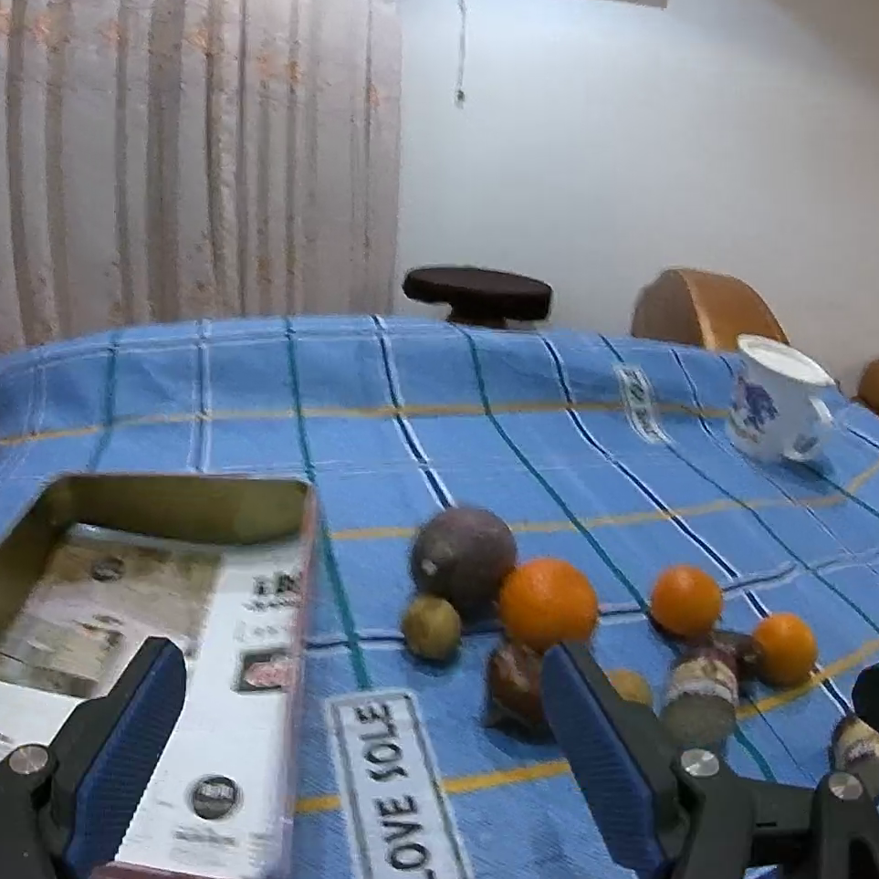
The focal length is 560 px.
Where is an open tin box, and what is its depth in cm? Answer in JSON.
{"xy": [171, 507], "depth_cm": 28.7}
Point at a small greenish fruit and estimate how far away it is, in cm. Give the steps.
Position in the image: (430, 625)
Edges: (421, 659), (442, 598)
Size in pixels = √((442 - 421)² + (659 - 598)²) = 65 px
Real size ≈ 2.8 cm
Distance from the camera = focal length × real size / size in pixels = 560 × 2.8 / 65 = 24.1 cm
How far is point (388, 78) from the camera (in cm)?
201.3
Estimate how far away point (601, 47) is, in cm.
172.8
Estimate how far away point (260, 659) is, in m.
0.23
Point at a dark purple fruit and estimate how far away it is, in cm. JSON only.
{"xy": [465, 550], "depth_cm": 24.1}
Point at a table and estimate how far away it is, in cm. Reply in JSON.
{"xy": [218, 378], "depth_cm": 44.8}
